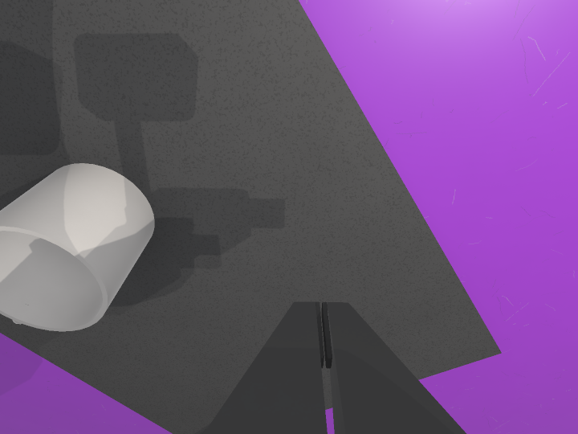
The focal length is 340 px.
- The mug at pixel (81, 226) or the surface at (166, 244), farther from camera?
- The surface at (166, 244)
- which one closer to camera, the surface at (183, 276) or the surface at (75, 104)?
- The surface at (75, 104)
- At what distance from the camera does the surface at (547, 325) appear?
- 13.0 inches
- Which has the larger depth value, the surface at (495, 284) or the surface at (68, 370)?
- The surface at (68, 370)
